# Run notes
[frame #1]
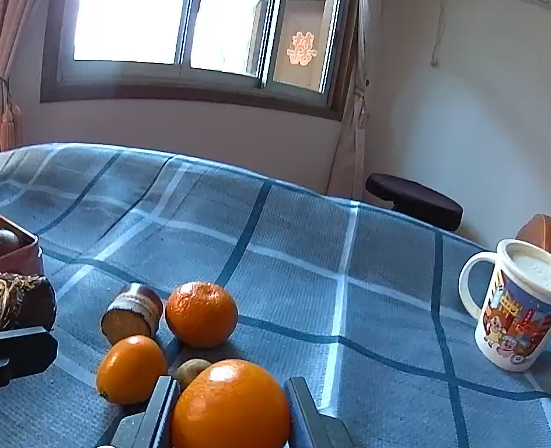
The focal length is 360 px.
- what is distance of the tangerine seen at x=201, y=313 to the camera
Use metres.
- 0.208 m
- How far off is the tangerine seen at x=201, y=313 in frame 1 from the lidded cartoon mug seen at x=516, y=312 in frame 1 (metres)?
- 0.256 m
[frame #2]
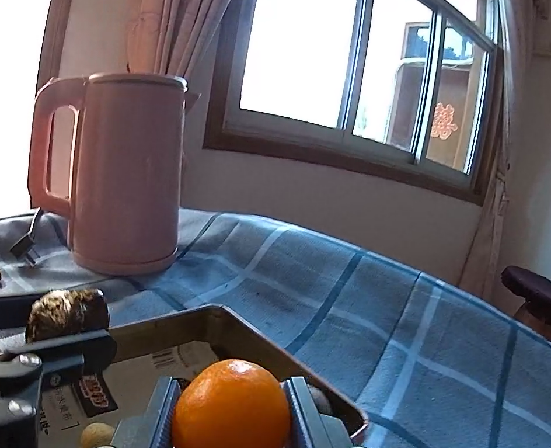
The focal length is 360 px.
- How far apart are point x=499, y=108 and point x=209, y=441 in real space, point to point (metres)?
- 2.447 m
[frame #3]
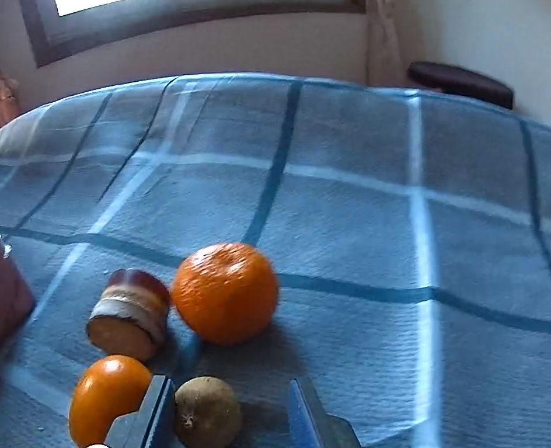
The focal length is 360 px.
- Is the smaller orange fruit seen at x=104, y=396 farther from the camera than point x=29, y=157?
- no
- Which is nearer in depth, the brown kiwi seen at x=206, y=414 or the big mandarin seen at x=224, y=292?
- the brown kiwi
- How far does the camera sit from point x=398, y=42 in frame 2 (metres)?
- 1.523 m
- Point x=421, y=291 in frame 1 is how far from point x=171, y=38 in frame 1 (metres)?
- 1.468 m
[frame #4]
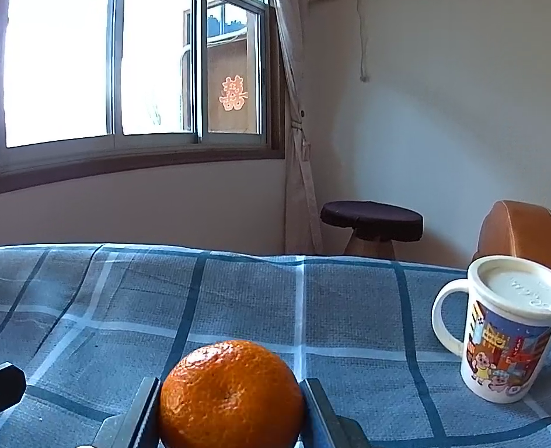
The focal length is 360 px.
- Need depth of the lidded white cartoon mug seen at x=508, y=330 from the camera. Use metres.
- 0.209 m
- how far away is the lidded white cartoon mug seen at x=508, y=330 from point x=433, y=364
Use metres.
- 0.092 m
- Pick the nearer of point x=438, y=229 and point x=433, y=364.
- point x=433, y=364
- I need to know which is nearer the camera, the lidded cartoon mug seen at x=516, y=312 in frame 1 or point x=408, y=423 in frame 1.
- point x=408, y=423 in frame 1
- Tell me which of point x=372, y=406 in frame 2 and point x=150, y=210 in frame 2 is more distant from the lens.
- point x=150, y=210 in frame 2
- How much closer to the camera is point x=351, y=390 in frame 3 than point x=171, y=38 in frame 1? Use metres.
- 1.237 m
